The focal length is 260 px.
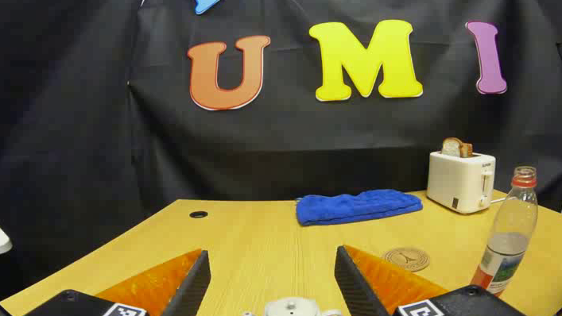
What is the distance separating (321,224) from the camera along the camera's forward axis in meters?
0.573

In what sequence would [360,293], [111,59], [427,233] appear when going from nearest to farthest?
[360,293] → [427,233] → [111,59]

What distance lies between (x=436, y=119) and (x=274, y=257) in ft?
2.128

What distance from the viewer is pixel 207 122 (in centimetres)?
79.7

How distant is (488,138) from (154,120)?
117.9cm

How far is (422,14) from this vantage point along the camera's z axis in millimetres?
634

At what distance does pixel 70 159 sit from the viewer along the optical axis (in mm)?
610

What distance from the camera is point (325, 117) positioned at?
2.453 ft

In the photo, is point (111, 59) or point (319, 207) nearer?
point (319, 207)

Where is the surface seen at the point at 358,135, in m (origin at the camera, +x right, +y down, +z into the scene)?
(0.232, -0.076, 0.735)

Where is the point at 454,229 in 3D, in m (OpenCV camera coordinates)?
(0.380, 0.181, 0.443)

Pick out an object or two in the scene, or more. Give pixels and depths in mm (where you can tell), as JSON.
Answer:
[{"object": "bench", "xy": [246, 239], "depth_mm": 515}, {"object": "folded blue cloth", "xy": [357, 206], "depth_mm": 603}, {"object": "white toaster", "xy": [461, 179], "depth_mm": 510}, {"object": "round coaster", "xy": [405, 259], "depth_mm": 370}, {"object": "water bottle", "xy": [508, 229]}]

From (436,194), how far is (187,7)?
116.6 centimetres

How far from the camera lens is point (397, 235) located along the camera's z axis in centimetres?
47.2

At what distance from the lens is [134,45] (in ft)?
2.631

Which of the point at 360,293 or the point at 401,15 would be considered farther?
the point at 401,15

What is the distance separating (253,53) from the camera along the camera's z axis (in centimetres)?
78.0

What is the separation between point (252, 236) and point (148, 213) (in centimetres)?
55.0
